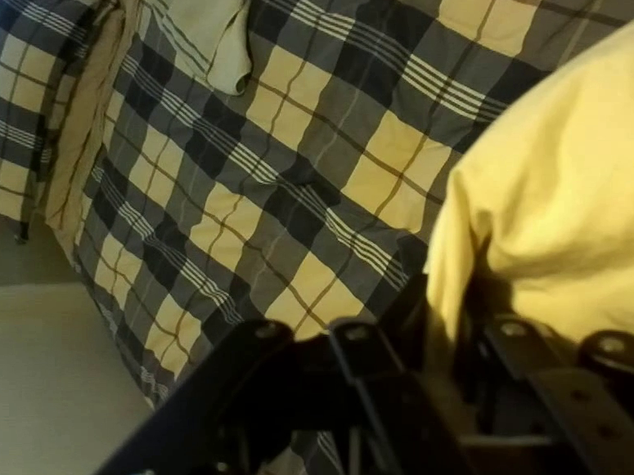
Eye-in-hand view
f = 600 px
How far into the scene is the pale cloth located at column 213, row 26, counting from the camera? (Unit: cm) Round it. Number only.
118

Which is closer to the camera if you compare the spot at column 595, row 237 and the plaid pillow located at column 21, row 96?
spot at column 595, row 237

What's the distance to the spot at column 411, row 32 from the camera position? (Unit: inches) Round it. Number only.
36

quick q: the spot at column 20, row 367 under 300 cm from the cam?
yes

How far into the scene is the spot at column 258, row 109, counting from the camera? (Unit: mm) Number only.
1145

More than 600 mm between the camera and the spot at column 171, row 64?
yes

